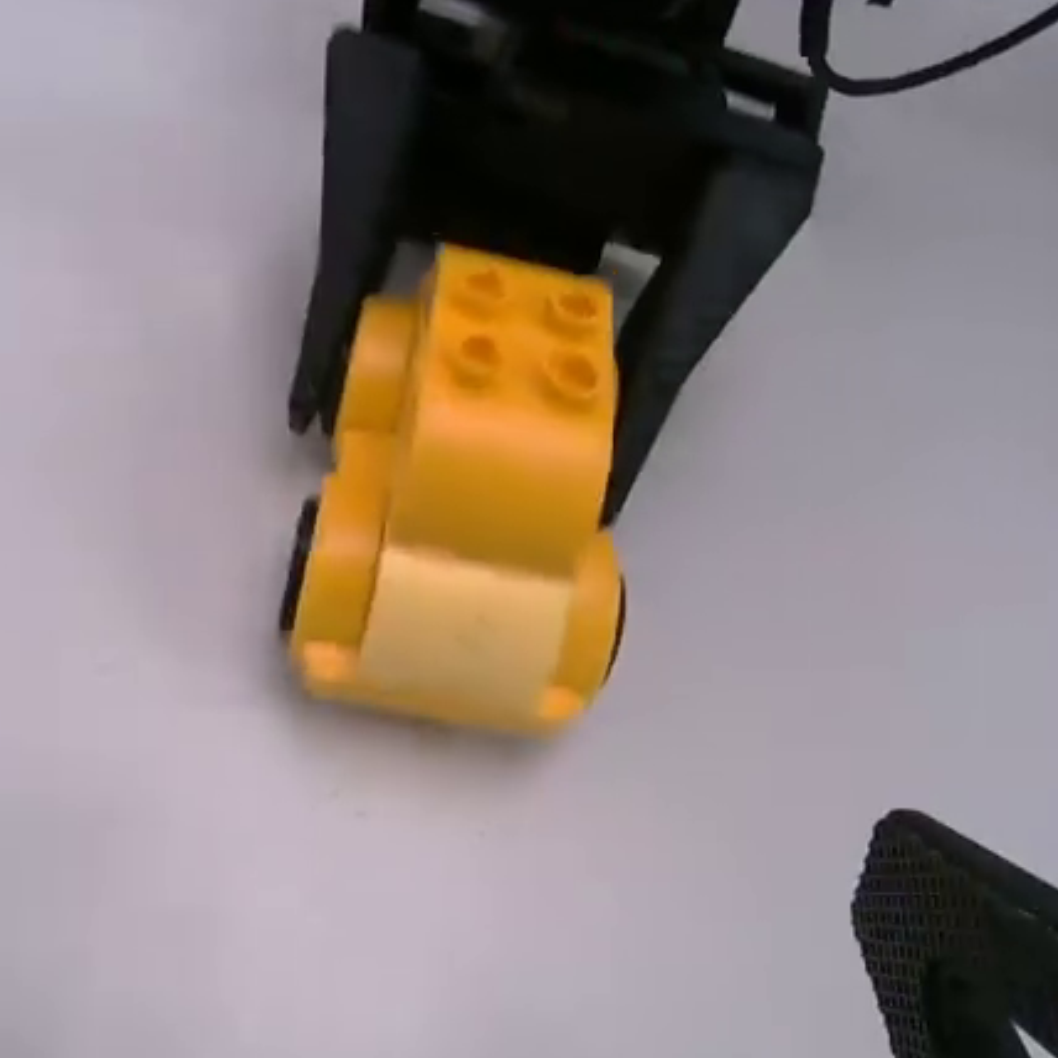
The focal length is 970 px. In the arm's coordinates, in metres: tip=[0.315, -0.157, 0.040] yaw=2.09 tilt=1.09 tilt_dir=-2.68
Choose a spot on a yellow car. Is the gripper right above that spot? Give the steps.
Yellow car: pixel (505, 448)
Spot straight below the gripper: (357, 1012)
Error right in the image ≈ 0.018 m
Error up in the image ≈ 0.070 m
Image right, in the arm's axes = (cos(yaw), sin(yaw)) = (cos(2.09), sin(2.09)) = (-0.496, 0.868)
Image up, in the arm's axes = (-sin(yaw), cos(yaw)) = (-0.868, -0.496)
Move = error right × image right + error up × image up = 0.018 × (-0.496, 0.868) + 0.070 × (-0.868, -0.496) = (-0.070, -0.019) m
Goal = tip + move = (0.315, -0.157) + (-0.070, -0.019) = (0.245, -0.176) m
Length of the move = √((-0.070)² + (-0.019)²) = 0.073 m
Lined up (within 0.02 m)? 0.073 ≥ 0.02, so no
